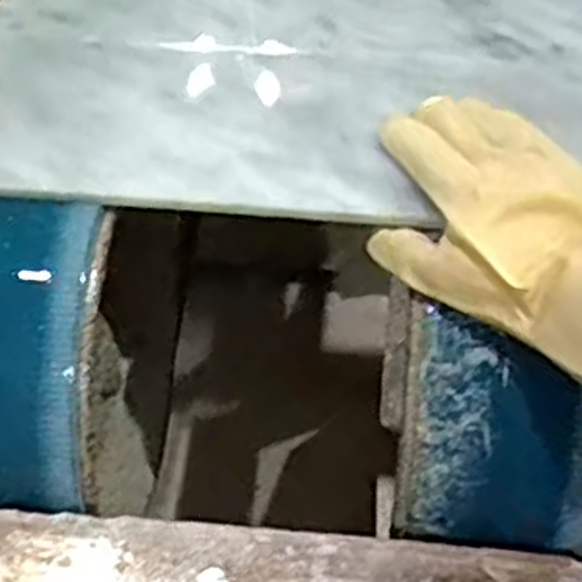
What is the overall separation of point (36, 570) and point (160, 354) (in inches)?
11.51

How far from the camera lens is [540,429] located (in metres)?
0.52

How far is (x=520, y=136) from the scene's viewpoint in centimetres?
55.8

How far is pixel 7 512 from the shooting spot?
0.54 m

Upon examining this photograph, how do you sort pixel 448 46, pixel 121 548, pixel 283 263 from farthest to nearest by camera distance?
pixel 283 263
pixel 448 46
pixel 121 548

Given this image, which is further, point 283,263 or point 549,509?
point 283,263

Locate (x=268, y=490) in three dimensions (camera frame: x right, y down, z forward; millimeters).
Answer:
(-32, 276, 1295)

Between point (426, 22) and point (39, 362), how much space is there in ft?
1.17

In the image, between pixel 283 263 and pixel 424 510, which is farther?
pixel 283 263

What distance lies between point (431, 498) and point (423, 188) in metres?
0.17

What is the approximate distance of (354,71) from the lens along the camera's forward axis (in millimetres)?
632

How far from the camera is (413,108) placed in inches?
23.66

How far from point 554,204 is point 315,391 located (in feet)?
3.34

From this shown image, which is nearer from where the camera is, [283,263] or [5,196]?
[5,196]

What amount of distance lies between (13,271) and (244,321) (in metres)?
0.96

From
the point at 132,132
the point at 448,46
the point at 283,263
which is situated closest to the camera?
the point at 132,132

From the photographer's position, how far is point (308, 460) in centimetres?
149.9

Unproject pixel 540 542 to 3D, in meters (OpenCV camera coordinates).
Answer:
(0.141, 0.142, 0.537)

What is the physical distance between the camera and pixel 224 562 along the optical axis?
523 millimetres

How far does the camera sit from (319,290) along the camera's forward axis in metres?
1.47

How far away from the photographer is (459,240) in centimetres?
49.9

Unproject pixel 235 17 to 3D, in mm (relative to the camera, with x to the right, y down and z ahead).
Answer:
(-40, -192, 667)

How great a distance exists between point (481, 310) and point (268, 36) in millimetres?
272
